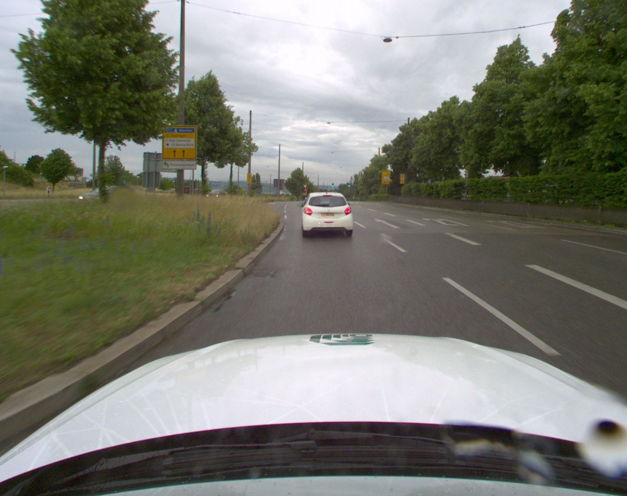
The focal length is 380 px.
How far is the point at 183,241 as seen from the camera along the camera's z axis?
31.7 feet

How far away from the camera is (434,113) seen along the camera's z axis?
1510 inches

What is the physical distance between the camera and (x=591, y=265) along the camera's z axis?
7547 mm

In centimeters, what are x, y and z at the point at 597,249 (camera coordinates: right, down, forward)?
(762, 3, 997)

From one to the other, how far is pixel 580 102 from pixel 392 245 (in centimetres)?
1466

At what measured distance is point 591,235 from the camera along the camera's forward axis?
545 inches

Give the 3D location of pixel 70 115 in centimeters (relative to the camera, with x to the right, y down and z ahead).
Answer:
(-842, -459, 1332)

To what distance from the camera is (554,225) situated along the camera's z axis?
18295 millimetres

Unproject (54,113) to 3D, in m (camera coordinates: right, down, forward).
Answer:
(-8.55, -4.42, 12.69)

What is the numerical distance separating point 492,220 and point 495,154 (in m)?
8.05

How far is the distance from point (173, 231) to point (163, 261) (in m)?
3.11

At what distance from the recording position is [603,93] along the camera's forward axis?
15.8m

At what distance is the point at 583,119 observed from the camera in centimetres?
1838

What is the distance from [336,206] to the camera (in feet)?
39.5

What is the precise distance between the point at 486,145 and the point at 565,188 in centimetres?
937

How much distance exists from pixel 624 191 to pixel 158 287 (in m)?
19.7

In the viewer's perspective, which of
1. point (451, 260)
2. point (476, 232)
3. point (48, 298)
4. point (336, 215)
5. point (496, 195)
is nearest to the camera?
point (48, 298)

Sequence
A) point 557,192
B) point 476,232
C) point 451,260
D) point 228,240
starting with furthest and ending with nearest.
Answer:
point 557,192, point 476,232, point 228,240, point 451,260

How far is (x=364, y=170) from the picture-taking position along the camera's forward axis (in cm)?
7647

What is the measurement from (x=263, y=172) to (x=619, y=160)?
40800 mm

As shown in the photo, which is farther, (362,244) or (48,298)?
(362,244)

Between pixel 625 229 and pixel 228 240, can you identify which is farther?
pixel 625 229
